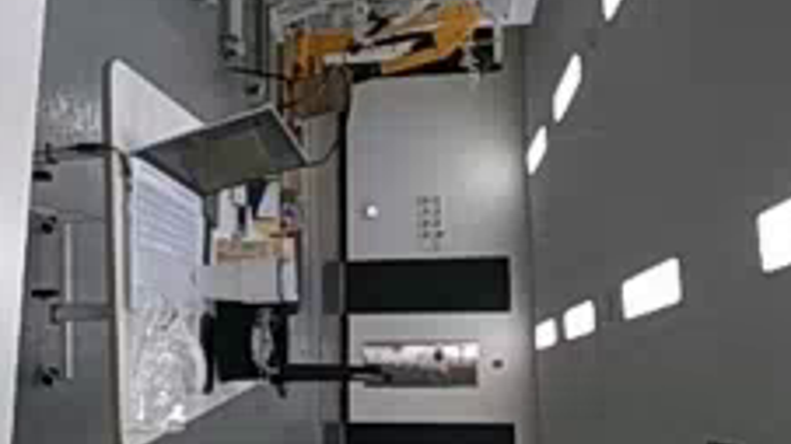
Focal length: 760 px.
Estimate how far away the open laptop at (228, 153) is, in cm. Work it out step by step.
Actual span: about 21.7 cm
Edge pixels: (170, 172), (293, 133)
Span in pixels = sqrt((293 - 170)^2 + (172 - 133)^2) = 129 px
Depth = focal length * actual span / span in pixels = 760 * 21.7 / 129 = 127.8 cm
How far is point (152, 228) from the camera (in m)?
1.23
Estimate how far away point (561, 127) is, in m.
7.86
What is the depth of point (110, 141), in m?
1.12
